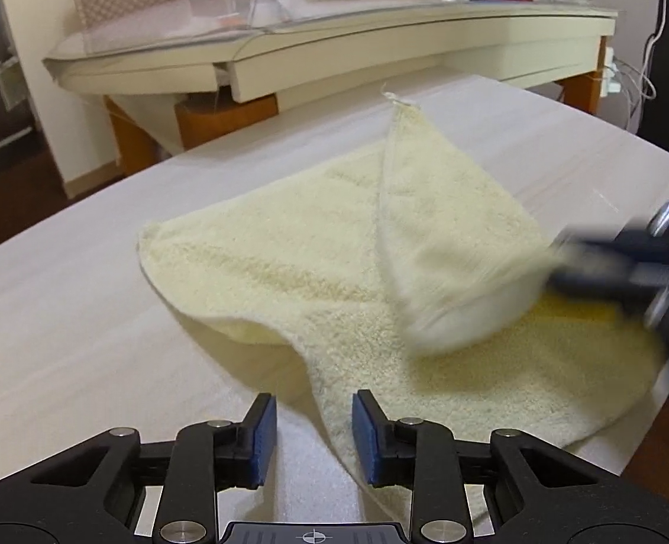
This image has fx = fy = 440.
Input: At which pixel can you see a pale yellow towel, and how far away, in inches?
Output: (x=312, y=267), 9.1 in
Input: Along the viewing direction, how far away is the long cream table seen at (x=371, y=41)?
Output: The camera sees the long cream table seen at (x=371, y=41) at a depth of 16.6 in.
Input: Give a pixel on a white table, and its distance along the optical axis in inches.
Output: (x=16, y=319), 8.9 in
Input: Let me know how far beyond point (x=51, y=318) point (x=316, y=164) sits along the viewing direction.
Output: In this image, point (x=316, y=164) is behind point (x=51, y=318) by roughly 4.3 in.
